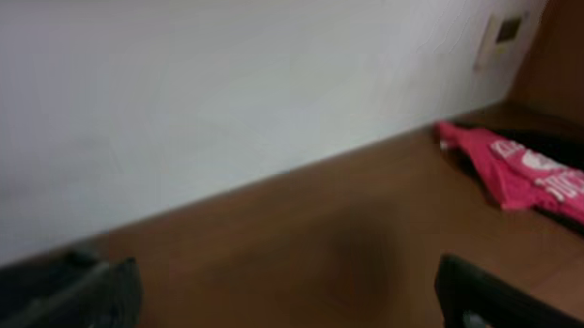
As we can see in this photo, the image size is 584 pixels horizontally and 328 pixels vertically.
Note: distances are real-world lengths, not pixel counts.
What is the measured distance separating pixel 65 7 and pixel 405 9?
0.55 m

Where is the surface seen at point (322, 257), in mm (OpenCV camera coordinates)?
(47, 146, 478)

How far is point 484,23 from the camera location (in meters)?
0.70

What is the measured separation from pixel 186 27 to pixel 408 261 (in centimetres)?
47.5

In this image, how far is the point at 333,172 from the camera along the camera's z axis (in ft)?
2.15

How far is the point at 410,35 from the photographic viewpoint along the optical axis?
2.024 feet

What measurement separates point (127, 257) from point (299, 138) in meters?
0.37

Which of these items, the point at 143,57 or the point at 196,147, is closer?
the point at 143,57

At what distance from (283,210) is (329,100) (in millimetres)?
236

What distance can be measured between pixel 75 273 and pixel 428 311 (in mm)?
456

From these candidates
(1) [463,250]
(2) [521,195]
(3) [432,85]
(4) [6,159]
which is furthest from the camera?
(3) [432,85]

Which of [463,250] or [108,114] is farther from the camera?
[463,250]

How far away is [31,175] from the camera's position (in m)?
0.43

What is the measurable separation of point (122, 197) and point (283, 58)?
0.36 m

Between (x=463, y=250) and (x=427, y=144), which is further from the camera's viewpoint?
(x=427, y=144)

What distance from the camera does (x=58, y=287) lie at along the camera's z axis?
36.2cm

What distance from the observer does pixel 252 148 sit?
58.4cm

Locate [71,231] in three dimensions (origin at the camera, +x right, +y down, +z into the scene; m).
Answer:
(-0.366, 0.112, 0.499)

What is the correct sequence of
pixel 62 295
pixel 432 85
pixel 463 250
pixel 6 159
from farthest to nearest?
pixel 432 85, pixel 463 250, pixel 6 159, pixel 62 295

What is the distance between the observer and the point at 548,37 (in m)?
0.82

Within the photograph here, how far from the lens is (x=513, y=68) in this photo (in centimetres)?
85.1

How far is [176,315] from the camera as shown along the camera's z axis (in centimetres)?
40.7

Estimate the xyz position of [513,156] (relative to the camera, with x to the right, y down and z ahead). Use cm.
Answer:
(45.4, -1.5, 62.2)
